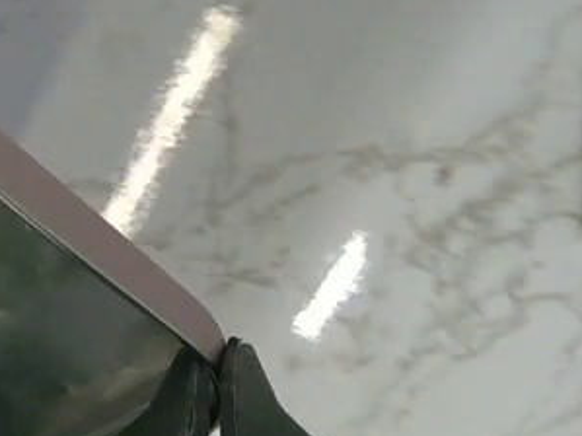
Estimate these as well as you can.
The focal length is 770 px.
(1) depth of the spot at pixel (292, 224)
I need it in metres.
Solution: Looks like 0.256 metres.
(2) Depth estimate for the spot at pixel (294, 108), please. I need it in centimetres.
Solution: Its depth is about 23.6 centimetres.
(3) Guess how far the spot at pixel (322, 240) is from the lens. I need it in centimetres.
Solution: Roughly 26.3 centimetres from the viewpoint.
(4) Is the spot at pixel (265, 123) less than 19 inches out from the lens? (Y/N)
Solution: Y.
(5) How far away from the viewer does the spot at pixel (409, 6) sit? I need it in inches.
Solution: Roughly 9.1 inches from the viewpoint.
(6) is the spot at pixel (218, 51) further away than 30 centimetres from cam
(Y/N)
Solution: N.
